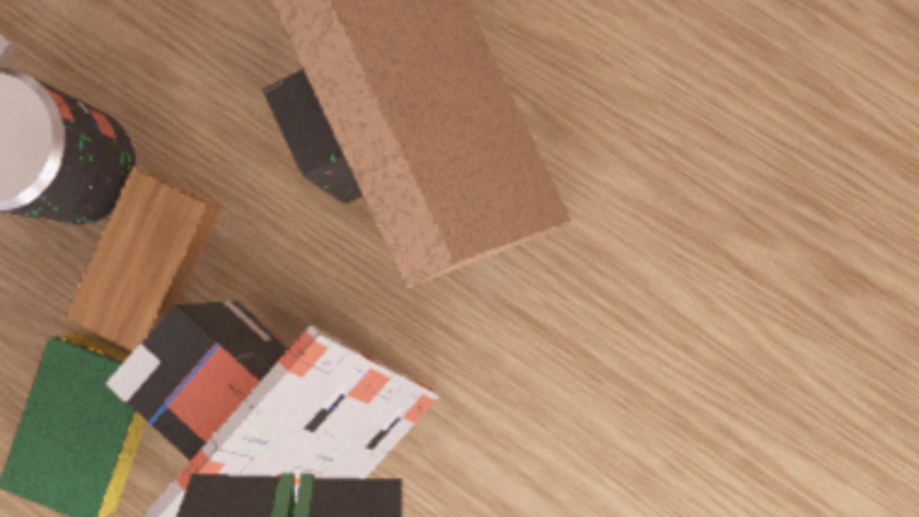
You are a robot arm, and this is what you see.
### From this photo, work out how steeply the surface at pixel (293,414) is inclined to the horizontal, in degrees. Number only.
65

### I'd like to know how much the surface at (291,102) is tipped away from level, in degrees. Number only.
0

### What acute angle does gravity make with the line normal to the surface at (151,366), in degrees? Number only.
0

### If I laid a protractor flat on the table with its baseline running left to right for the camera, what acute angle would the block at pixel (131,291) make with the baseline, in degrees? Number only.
64

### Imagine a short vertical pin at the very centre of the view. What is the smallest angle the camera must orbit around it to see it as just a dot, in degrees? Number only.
2

